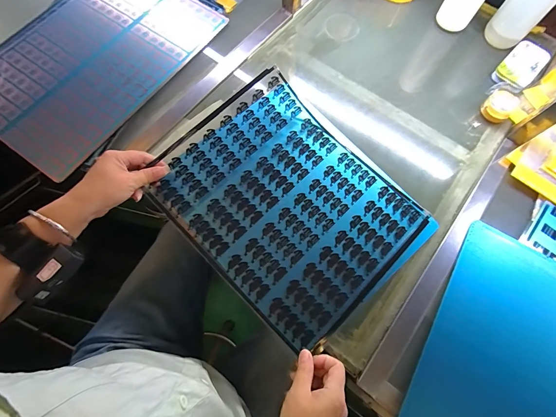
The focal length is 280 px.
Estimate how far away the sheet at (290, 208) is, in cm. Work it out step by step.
Opposite edges: (205, 118), (373, 291)
Physical size: about 37.7 cm
Apparent size = sqrt((373 - 205)^2 + (291 - 118)^2) = 241 px
Depth = focal length * physical size / apparent size = 280 * 37.7 / 241 = 43.8 cm
